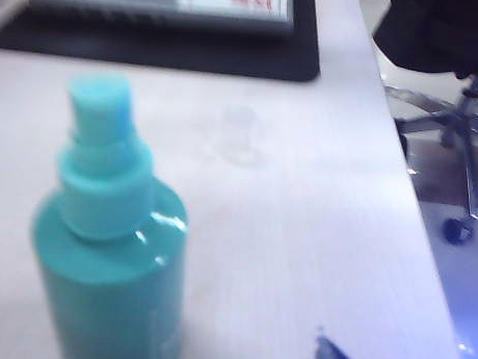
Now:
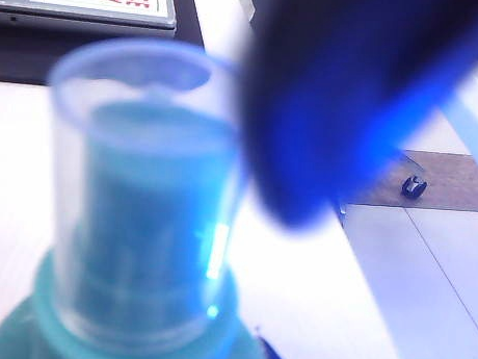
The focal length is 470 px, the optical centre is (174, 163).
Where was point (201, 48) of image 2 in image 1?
[314, 45]
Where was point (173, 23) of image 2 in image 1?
[291, 23]
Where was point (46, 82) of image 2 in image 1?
[183, 68]
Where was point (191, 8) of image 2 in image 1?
[311, 5]
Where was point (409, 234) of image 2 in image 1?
out of view
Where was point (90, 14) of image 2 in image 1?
[221, 13]
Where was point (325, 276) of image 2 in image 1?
[391, 225]
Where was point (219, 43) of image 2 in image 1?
[333, 36]
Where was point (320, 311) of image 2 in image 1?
[381, 247]
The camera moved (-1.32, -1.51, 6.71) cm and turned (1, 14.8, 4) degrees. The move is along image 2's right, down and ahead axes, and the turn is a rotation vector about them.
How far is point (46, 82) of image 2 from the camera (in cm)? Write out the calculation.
In image 1: (183, 68)
Lens distortion: small
Corrected for the turn = (183, 68) rotated by (-1, -14.8, -4) degrees = (53, 78)
Disparity in x = 53 − 46 = 7 px, too small to triangulate
Depth ≈ 26.7 cm
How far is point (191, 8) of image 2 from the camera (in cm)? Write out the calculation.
In image 1: (311, 5)
Lens distortion: small
Corrected for the turn = (311, 5) rotated by (-1, -14.8, -4) degrees = (175, 15)
Disparity in x = 175 − 191 = -16 px
Pixels from centre = 175 − 174 = 1 px
Depth = (focal length × move right − pixels from centre × move ahead) / disparity = (470 × (-1.32) − 1 × 6.71) / (-16) = (-620.4 − 6.71) / (-16) = -627.11 / (-16) = 39.2 cm
